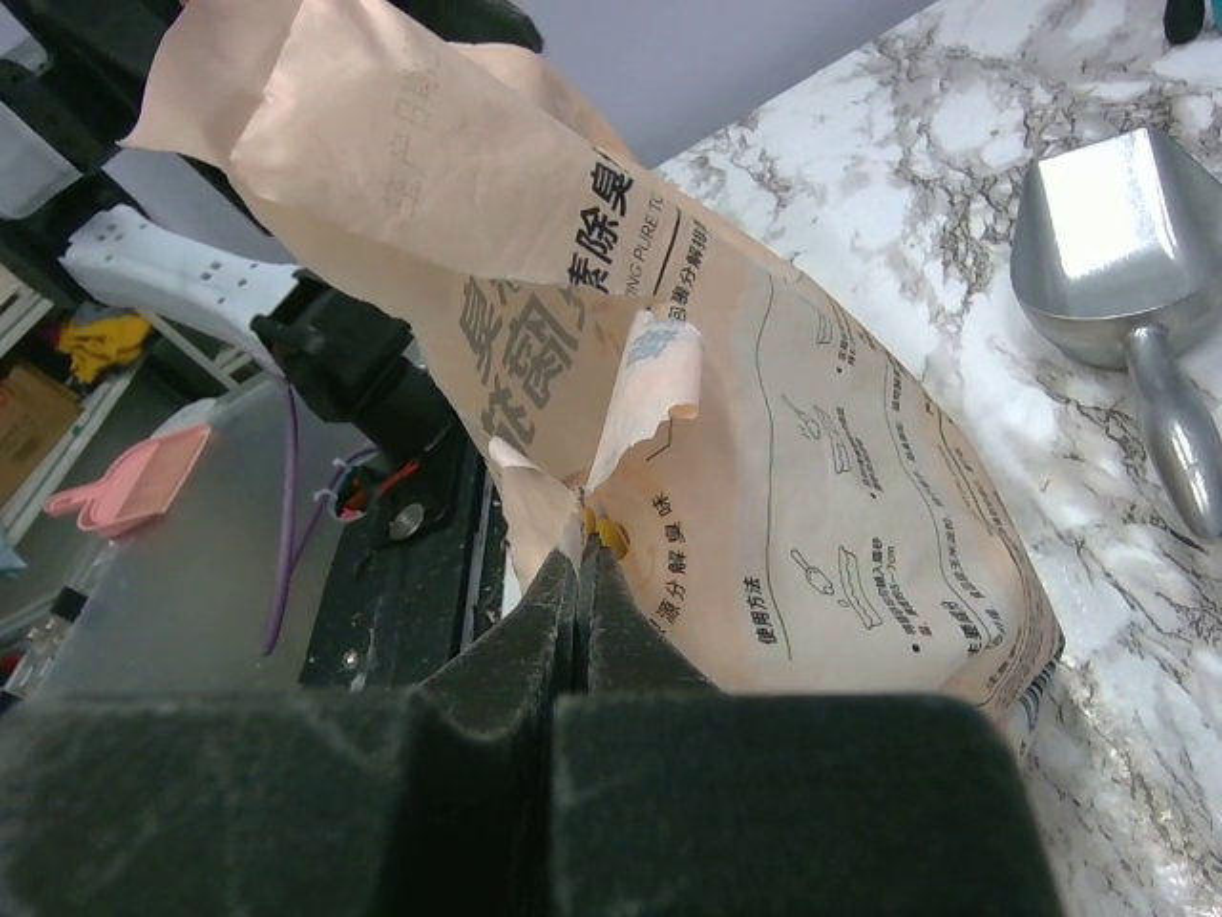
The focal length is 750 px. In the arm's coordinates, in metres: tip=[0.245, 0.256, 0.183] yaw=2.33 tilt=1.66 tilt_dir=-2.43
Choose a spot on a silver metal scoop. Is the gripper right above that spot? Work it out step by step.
Silver metal scoop: pixel (1117, 234)
Where the gripper would land: (844, 840)
Error right in the picture: about 0.189 m
Error up in the picture: about 0.225 m
Picture right, in the arm's axes = (cos(yaw), sin(yaw)) = (cos(2.33), sin(2.33)) = (-0.688, 0.725)
Picture up, in the arm's axes = (-sin(yaw), cos(yaw)) = (-0.725, -0.688)
Move = error right * picture right + error up * picture up = 0.189 * (-0.688, 0.725) + 0.225 * (-0.725, -0.688) = (-0.293, -0.018) m
Target = tip + move = (0.245, 0.256) + (-0.293, -0.018) = (-0.048, 0.238) m
Distance to move = sqrt((-0.293)^2 + (-0.018)^2) = 0.294 m
Lined up (within 0.02 m)? 0.294 >= 0.02, so no
